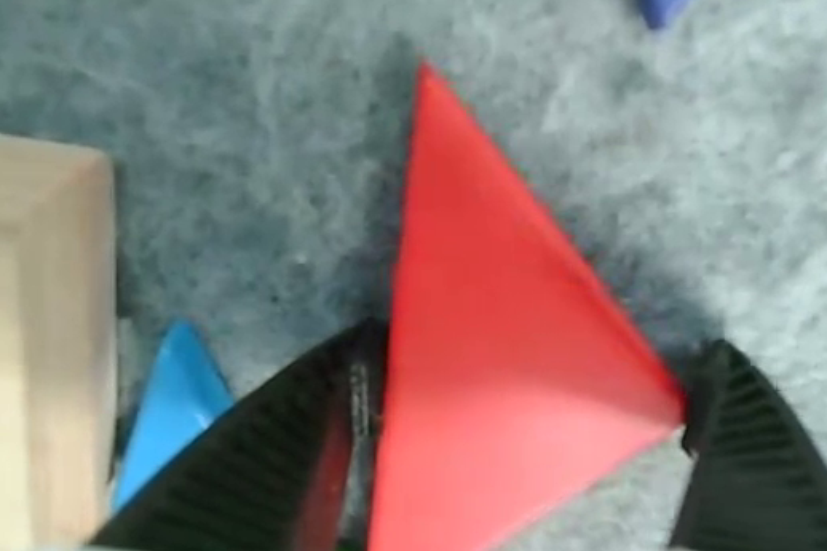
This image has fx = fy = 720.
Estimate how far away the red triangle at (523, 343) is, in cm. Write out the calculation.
True size: about 4.0 cm
Endpoints: (391, 330), (657, 357)
Apparent size = sqrt((657 - 391)^2 + (357 - 330)^2) = 267 px
Distance from the camera = focal length * true size / apparent size = 720 * 4.0 / 267 = 10.8 cm
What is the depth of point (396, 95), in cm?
10.2
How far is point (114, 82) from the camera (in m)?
0.102
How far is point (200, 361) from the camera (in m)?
0.113
